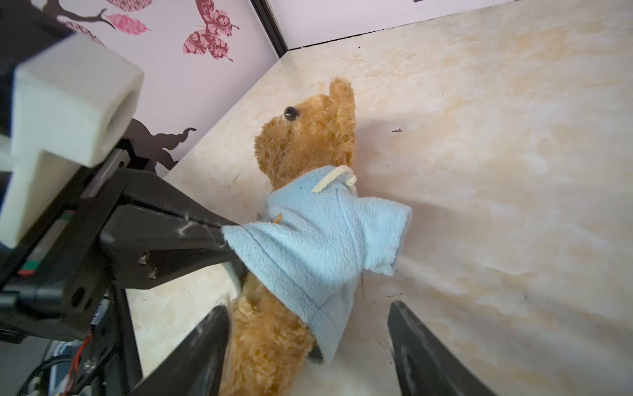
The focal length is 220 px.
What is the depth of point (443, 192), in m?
0.23
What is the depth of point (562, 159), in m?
0.19
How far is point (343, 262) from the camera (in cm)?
13.1
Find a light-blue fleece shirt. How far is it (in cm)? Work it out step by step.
Pixel: (337, 235)
Endpoints: (275, 295), (392, 201)
Span in the image = sqrt((392 - 275)**2 + (295 - 201)**2) = 150 px
True span ~ 8.9 cm
Depth = focal length * true span / span in the image = 220 * 8.9 / 150 = 13.1 cm
